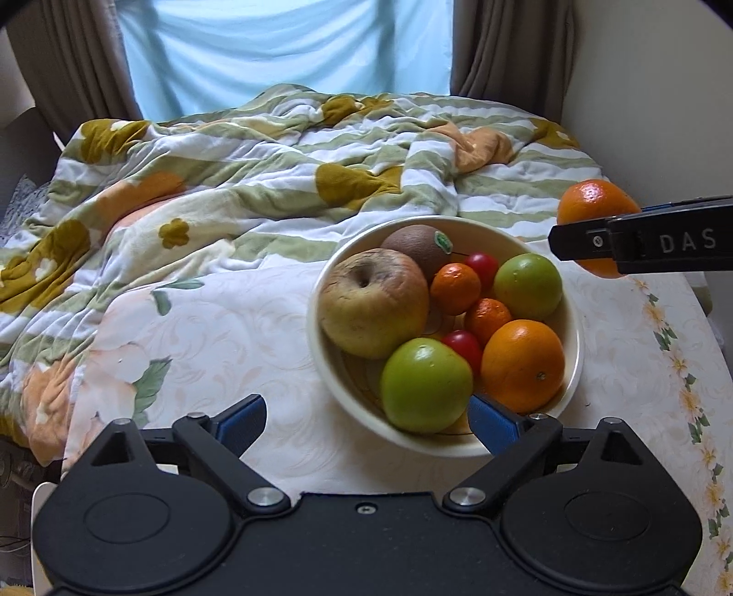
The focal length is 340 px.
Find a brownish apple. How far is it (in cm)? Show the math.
Location: (375, 296)
Edge pixels: (326, 335), (421, 271)
Size in pixels = √((421 − 326)² + (335 − 271)²) = 115 px
Real size ≈ 6.8 cm
Depth = focal length × real size / size in pixels = 340 × 6.8 / 115 = 20.1 cm
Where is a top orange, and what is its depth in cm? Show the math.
Location: (456, 284)
Edge pixels: (437, 306), (473, 270)
Size in pixels = √((473 − 437)² + (306 − 270)²) = 51 px
Real size ≈ 3.5 cm
Depth = focal length × real size / size in pixels = 340 × 3.5 / 51 = 23.3 cm
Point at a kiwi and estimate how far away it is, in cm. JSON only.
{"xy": [426, 245], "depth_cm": 24.2}
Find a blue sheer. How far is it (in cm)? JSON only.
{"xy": [197, 57], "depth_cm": 91.3}
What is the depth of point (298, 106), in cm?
85.6
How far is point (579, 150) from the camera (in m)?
0.781
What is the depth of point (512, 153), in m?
0.734
